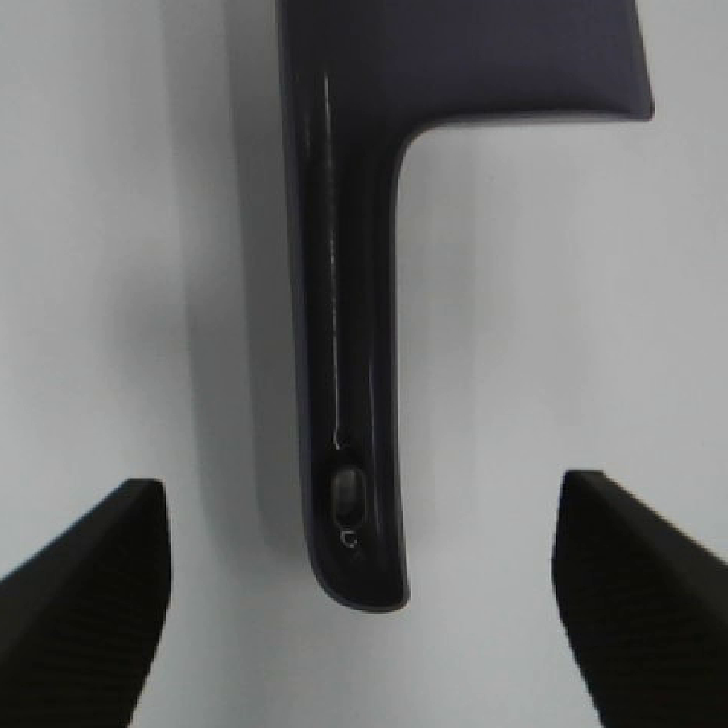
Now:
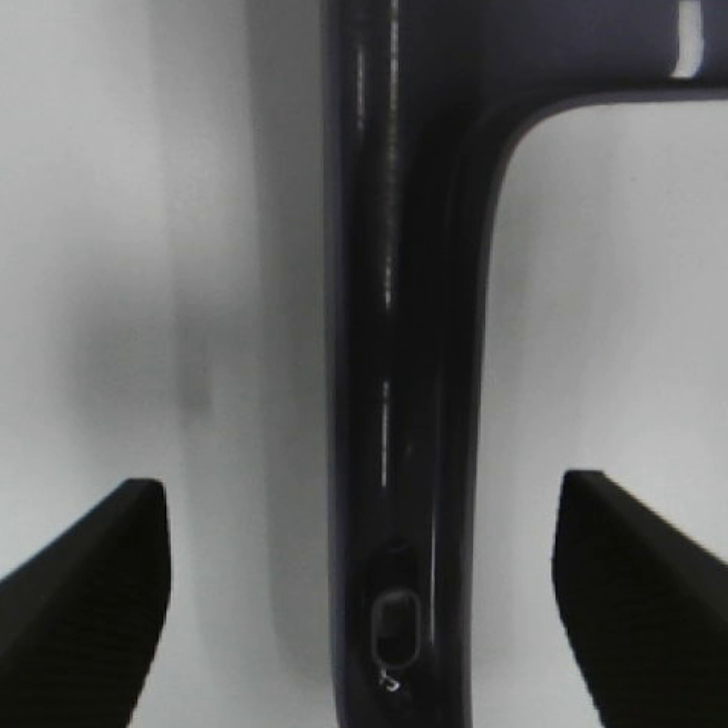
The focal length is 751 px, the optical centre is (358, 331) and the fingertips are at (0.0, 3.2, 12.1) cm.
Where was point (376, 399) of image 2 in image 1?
[327, 330]
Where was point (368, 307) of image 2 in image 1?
[315, 264]
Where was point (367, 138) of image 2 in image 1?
[312, 153]
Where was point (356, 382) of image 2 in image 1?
[312, 319]
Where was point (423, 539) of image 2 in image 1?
[366, 436]
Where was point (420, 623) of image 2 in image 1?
[366, 494]
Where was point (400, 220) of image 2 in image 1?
[337, 207]
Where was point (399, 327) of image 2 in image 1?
[337, 278]
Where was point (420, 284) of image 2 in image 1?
[349, 246]
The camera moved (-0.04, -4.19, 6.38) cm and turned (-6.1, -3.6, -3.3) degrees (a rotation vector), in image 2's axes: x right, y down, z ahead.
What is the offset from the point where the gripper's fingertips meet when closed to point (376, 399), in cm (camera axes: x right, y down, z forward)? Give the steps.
Match in image 1: (327, 330)
Lens distortion: small
Corrected for the turn = (327, 330) rotated by (6.1, 3.6, 3.3) degrees = (377, 249)
Shift in y = 249 − 399 = -150 px
Pixels from centre = 249 − 331 = -82 px
Depth = (focal length × move down − pixels from centre × move ahead) ÷ shift = (751 × (-4.19) − (-82) × 6.38) ÷ (-150) = (-3146.69 − (-523.16)) ÷ (-150) = -2623.53 ÷ (-150) = 17.5 cm
Right of the camera = (x − centre x) × depth ÷ focal length = (376 − 358) × 17.5 ÷ 751 = 0.4 cm
Down from the camera = (y − centre y) × depth ÷ focal length = (399 − 331) × 17.5 ÷ 751 = 1.6 cm
From the fingertips = (right, down, depth) − fingertips = (0.4, 1.6, 17.5) − (0.0, 3.2, 12.1) = (0.4, -1.6, 5.4) cm
Between the fingers? no
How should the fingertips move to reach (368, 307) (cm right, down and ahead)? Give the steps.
Match in image 1: (315, 264)
Lens distortion: small
Corrected for the turn = (315, 264) rotated by (6.1, 3.6, 3.3) degrees = (368, 181)
Shift in y = 181 − 307 = -126 px
Pixels from centre = 181 − 331 = -150 px
Depth = (focal length × move down − pixels from centre × move ahead) ÷ shift = (751 × (-4.19) − (-150) × 6.38) ÷ (-126) = (-3146.69 − (-957)) ÷ (-126) = -2189.69 ÷ (-126) = 17.4 cm
Right of the camera = (x − centre x) × depth ÷ focal length = (368 − 358) × 17.4 ÷ 751 = 0.2 cm
Down from the camera = (y − centre y) × depth ÷ focal length = (307 − 331) × 17.4 ÷ 751 = -0.6 cm
From the fingertips = (right, down, depth) − fingertips = (0.2, -0.6, 17.4) − (0.0, 3.2, 12.1) = (0.2, -3.8, 5.3) cm
Between the fingers? no
